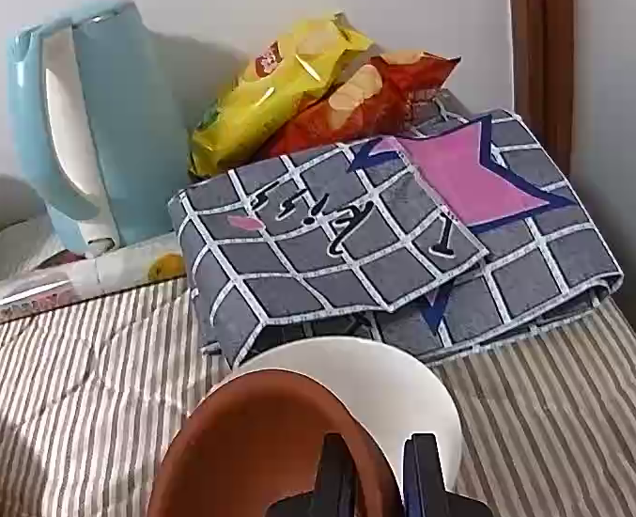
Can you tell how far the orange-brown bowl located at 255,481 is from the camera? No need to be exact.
approx. 128mm
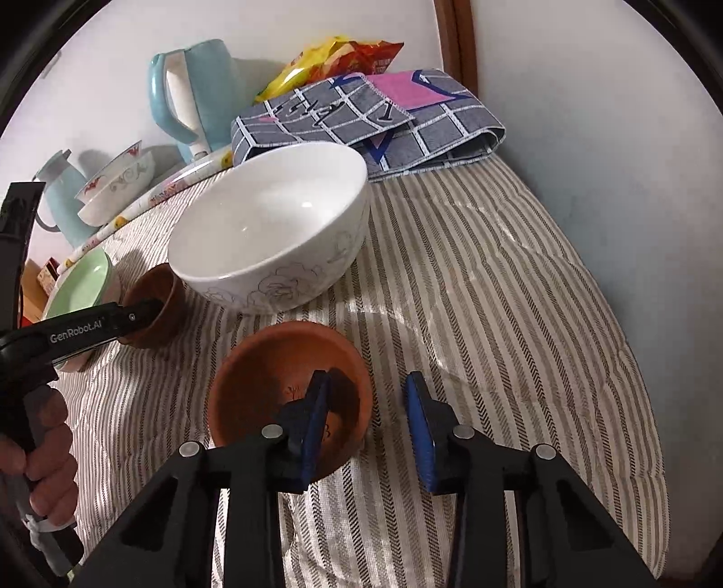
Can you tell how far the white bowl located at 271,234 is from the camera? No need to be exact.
approx. 178mm
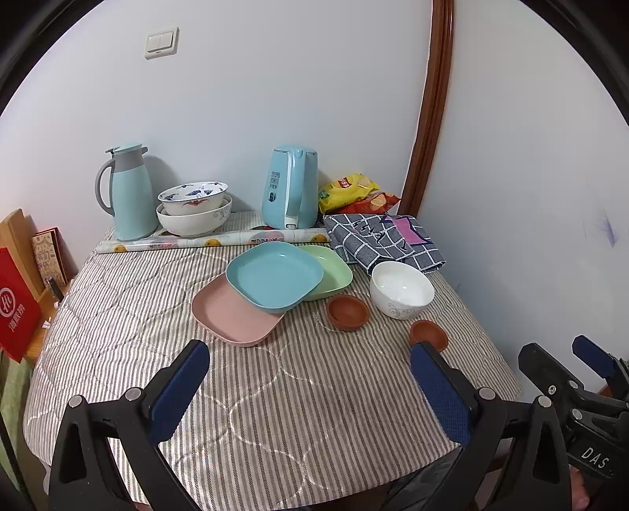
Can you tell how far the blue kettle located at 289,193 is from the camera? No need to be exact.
approx. 486mm
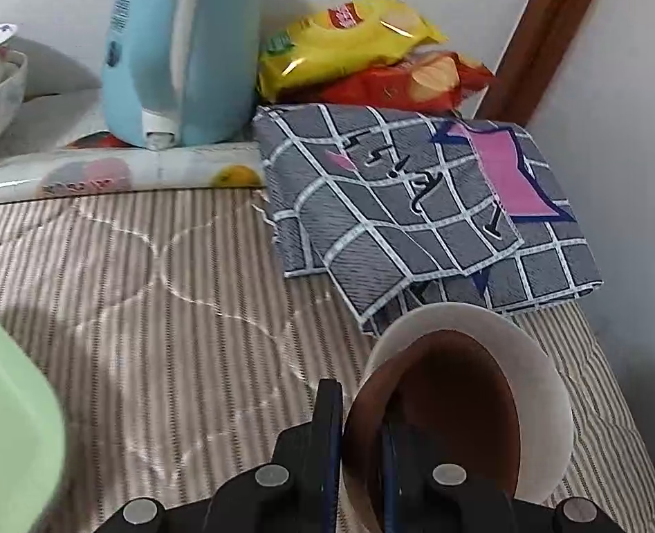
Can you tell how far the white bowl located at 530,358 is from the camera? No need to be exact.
approx. 225mm
